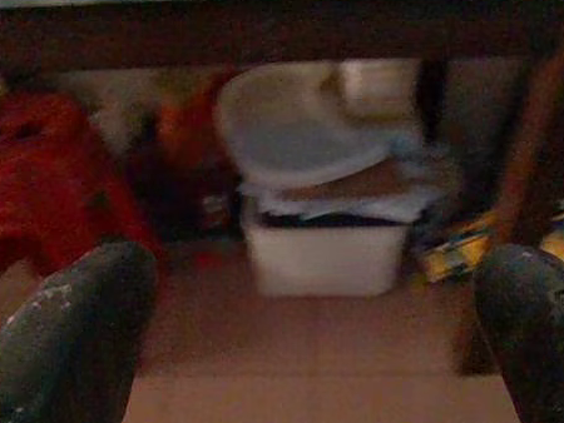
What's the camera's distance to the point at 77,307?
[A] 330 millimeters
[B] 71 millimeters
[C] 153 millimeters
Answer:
B
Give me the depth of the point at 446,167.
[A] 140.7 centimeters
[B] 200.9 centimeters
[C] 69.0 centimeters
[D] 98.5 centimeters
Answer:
D
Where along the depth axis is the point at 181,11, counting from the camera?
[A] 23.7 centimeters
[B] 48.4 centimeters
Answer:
B
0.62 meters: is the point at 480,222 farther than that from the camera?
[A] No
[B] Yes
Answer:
B
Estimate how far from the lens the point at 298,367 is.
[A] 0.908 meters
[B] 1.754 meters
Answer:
A
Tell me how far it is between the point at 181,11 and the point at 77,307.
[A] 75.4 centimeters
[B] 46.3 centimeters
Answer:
B
